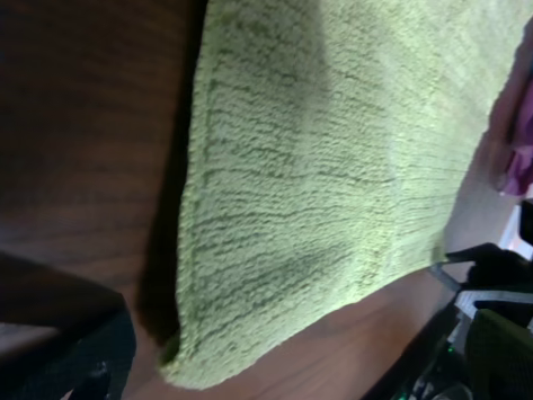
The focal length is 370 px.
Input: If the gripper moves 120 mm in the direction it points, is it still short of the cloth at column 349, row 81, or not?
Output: No
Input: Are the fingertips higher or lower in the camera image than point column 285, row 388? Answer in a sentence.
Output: In the camera image, the fingertips appear higher than point column 285, row 388.
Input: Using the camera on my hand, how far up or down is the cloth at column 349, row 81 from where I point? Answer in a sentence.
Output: In the gripper frame, the vertical correction needed to align with the cloth at column 349, row 81 is 51 mm up.
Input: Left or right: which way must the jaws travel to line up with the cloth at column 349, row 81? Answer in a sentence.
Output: The lateral correction needed for the cloth at column 349, row 81 is to the right.
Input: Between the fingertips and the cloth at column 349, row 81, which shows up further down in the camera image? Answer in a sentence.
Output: The fingertips are further down in the camera image.
